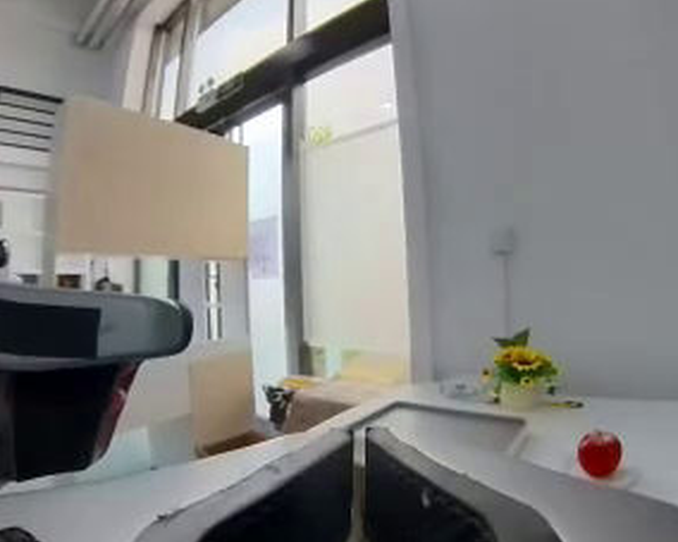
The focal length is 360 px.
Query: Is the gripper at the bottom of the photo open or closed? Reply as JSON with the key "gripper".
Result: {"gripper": "closed"}
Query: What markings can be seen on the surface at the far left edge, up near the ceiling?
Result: dark horizontal lines
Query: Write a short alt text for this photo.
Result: Robot gripper facing a white counter by a tall window
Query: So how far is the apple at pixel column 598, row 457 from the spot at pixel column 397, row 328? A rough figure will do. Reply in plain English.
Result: The distance from the apple at pixel column 598, row 457 to the spot at pixel column 397, row 328 is 1.3 metres.
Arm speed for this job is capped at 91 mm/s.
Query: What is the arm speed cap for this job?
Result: 91 mm/s
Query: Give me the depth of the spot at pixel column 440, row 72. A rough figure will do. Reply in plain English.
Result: The camera is separated from the spot at pixel column 440, row 72 by 1.3 metres.
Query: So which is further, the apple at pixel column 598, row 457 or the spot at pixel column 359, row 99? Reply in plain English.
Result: In this photo, of the apple at pixel column 598, row 457 and the spot at pixel column 359, row 99, the more distant one is the spot at pixel column 359, row 99.
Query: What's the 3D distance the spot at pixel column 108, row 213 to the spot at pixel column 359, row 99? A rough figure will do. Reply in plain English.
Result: The vector from the spot at pixel column 108, row 213 to the spot at pixel column 359, row 99 has a length of 1.4 metres.
